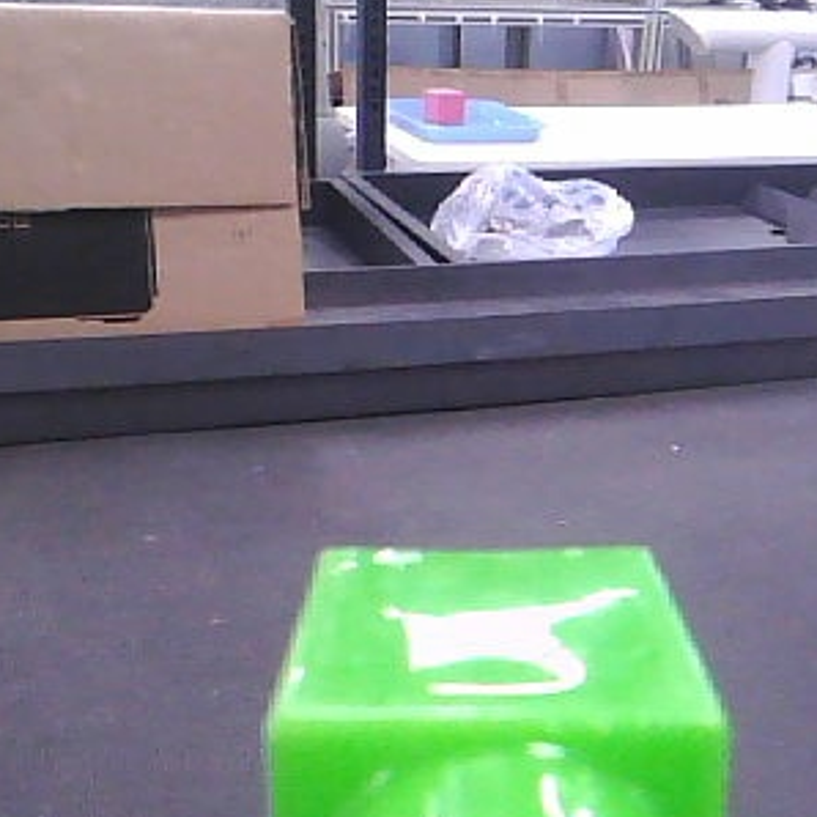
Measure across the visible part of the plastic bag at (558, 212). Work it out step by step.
Actual size ≈ 25.6 cm
Endpoints: (437, 212), (631, 212)
Size in pixels = 631 - 437 = 194 px
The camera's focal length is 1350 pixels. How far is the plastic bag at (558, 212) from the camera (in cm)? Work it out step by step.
Distance = focal length · actual size / size in pixels = 1350 · 25.6 / 194 = 178.1 cm
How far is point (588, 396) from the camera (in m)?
1.073
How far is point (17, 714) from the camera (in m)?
0.655
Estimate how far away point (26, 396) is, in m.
0.925
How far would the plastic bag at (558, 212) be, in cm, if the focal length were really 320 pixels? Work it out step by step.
Distance = focal length · actual size / size in pixels = 320 · 25.6 / 194 = 42.2 cm
